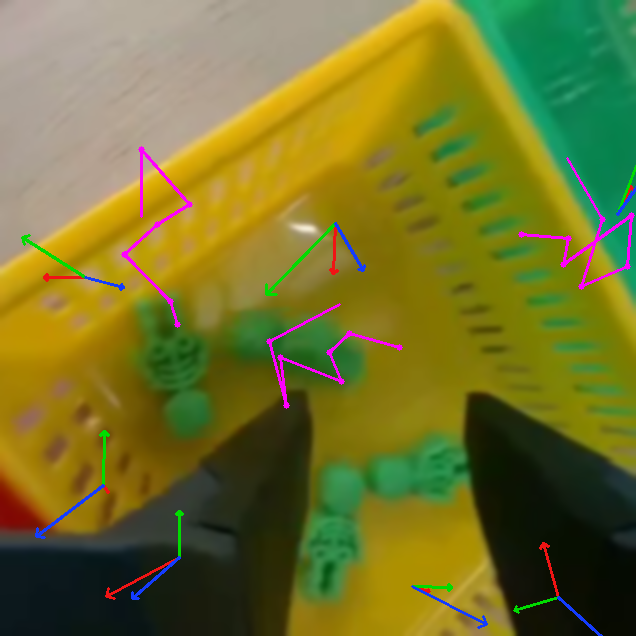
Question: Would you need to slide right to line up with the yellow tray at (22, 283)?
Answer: no

